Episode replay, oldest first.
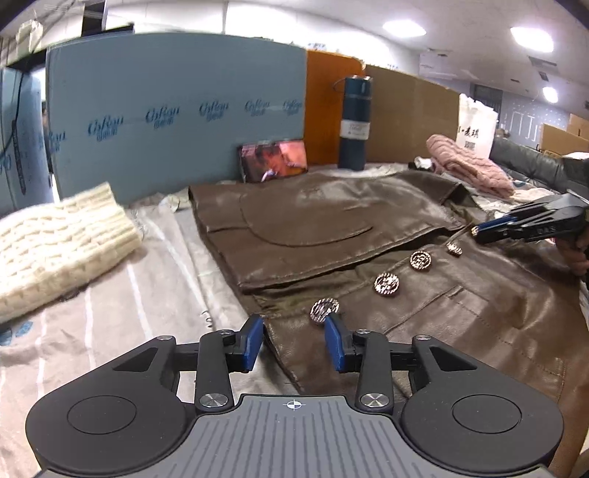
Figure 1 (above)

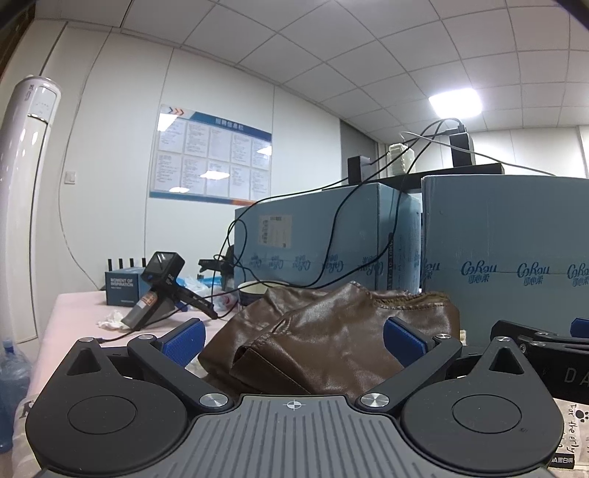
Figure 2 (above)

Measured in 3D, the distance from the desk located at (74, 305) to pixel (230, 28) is 229 centimetres.
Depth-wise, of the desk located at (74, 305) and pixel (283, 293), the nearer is pixel (283, 293).
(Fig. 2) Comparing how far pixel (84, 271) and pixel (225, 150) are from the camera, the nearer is pixel (84, 271).
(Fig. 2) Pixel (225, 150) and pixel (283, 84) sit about 114 centimetres from each other.
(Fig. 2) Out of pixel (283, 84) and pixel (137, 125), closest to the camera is pixel (137, 125).
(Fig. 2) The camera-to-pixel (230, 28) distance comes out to 167 centimetres.
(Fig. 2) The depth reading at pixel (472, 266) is 33 centimetres.
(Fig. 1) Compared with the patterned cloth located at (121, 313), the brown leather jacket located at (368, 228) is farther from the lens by 13 centimetres.
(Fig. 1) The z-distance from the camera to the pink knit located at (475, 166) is 52 centimetres.
